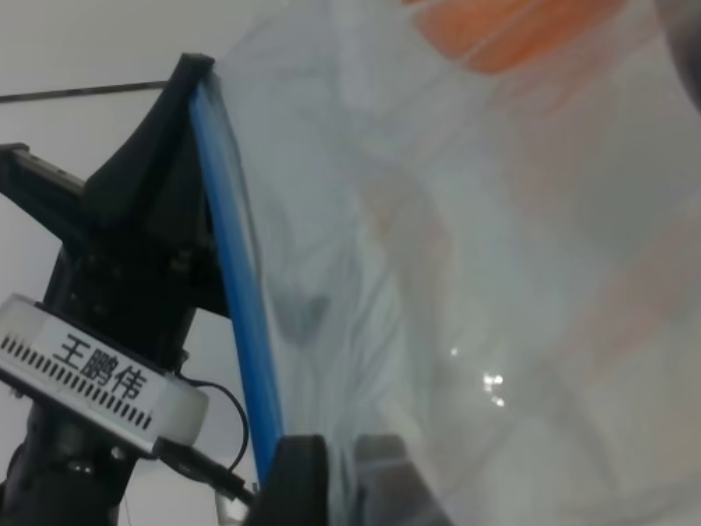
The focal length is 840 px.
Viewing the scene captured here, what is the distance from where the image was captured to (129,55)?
67.2 cm

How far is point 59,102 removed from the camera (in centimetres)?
68.2

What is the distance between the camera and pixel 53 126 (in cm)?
68.6

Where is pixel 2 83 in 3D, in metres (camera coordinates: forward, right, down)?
(0.671, -0.279, -0.144)

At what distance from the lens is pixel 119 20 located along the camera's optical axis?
2.170 feet

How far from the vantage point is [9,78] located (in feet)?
2.196

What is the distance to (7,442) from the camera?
2.549 ft

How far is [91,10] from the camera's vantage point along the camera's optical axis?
656 millimetres

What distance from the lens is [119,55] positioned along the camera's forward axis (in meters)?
0.671

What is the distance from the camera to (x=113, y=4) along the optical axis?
0.657 m
